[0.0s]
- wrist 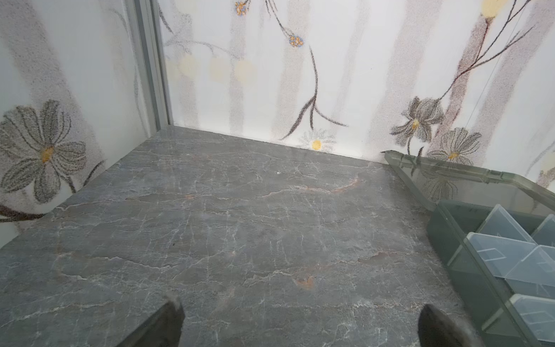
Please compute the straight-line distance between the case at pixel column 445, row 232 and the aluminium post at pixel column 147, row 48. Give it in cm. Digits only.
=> 51.3
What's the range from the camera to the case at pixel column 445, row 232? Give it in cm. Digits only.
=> 26.0
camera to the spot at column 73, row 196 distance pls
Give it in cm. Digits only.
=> 30.0
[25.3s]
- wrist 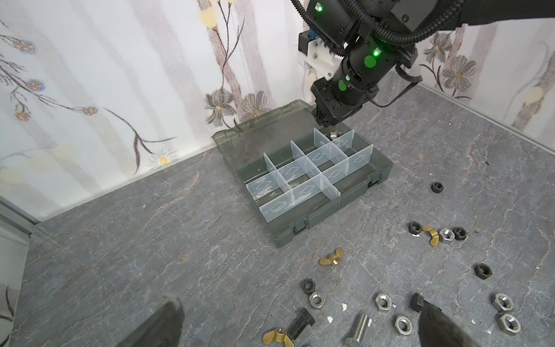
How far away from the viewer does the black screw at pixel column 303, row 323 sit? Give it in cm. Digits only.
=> 36.0
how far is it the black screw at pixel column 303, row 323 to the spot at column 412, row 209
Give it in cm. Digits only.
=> 30.1
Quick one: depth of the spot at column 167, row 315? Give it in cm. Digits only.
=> 8.7
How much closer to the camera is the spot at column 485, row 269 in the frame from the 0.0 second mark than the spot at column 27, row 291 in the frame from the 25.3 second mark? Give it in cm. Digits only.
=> 28.1
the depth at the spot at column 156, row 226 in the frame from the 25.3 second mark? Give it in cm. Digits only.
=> 53.6
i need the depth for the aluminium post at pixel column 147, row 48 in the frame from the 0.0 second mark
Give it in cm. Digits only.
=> 42.0
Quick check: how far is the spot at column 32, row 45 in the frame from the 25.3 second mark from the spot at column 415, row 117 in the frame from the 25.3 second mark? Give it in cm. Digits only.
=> 84.9
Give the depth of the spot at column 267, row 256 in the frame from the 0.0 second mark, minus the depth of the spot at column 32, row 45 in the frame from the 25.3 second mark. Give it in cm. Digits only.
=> -20.7
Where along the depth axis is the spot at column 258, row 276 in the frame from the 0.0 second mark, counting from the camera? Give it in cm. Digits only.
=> 23.4
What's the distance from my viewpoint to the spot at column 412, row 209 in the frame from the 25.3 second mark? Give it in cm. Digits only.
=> 46.7
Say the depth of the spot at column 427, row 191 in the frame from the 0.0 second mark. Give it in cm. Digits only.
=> 38.5
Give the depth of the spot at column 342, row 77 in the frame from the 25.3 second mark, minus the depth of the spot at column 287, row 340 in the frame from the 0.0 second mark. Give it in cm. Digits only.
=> 14.2
